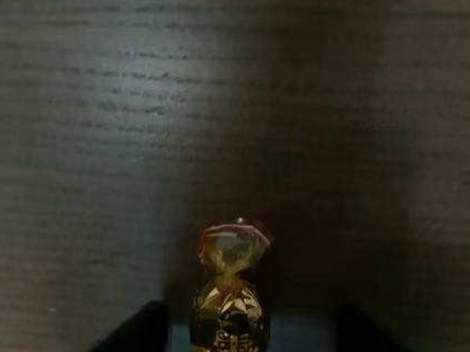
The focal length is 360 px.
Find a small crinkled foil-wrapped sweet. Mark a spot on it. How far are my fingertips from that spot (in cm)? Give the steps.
Where the fingertips would meet: pixel (257, 302), depth: about 9.9 cm
Small crinkled foil-wrapped sweet: pixel (230, 325), depth: about 8.1 cm
Forward = object depth - fingertip depth = 8.1 - 9.9 = -1.8 cm
Right of the fingertips: about -0.6 cm
Down from the fingertips: about 0.0 cm
Total distance = sqrt(forward^2 + right^2 + down^2) = sqrt((-1.8)^2 + (-0.6)^2 + 0.0^2) = 1.9 cm
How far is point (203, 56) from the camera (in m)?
0.084
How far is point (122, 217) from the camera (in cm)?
9.6
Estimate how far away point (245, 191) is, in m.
0.092
